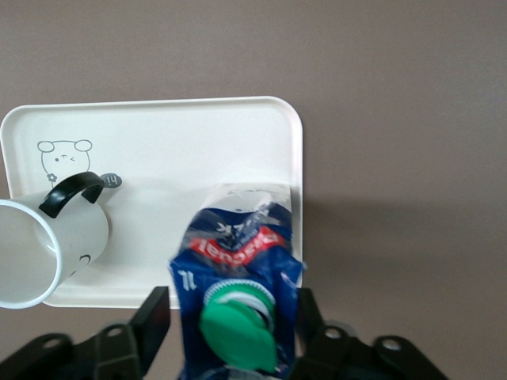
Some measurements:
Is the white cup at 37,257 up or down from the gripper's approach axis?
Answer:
down
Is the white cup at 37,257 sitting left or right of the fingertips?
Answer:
left
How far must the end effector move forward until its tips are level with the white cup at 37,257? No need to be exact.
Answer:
6 in
